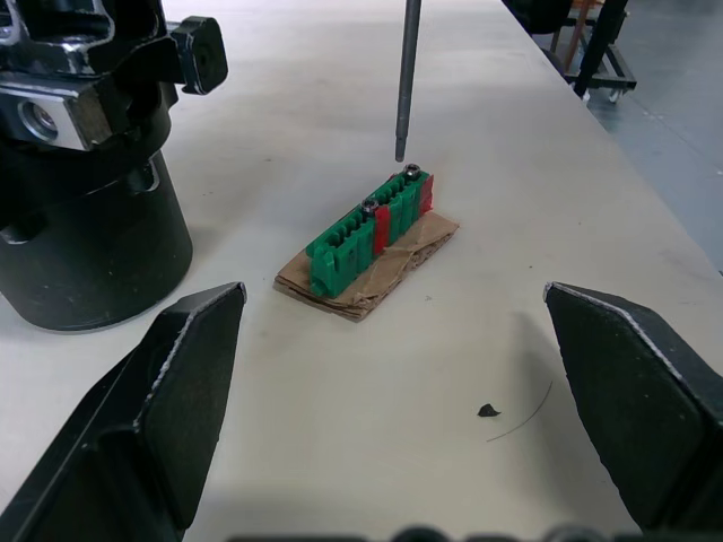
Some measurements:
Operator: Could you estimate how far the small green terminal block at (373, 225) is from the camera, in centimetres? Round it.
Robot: Its depth is about 12 centimetres.
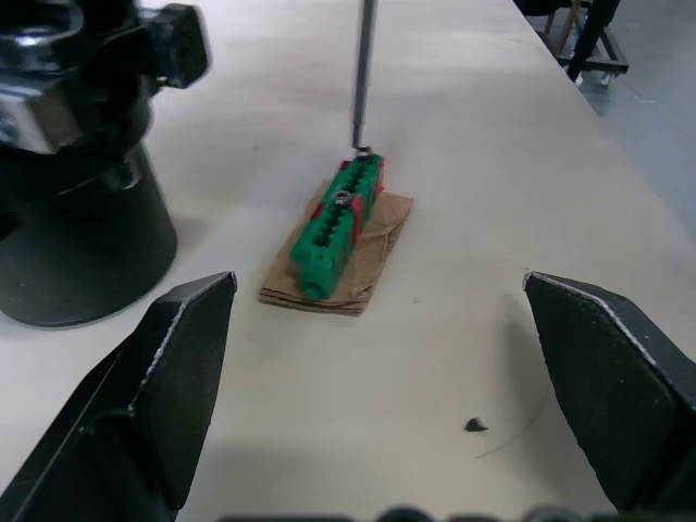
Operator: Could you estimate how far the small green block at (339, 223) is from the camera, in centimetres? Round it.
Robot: Its depth is about 11 centimetres.
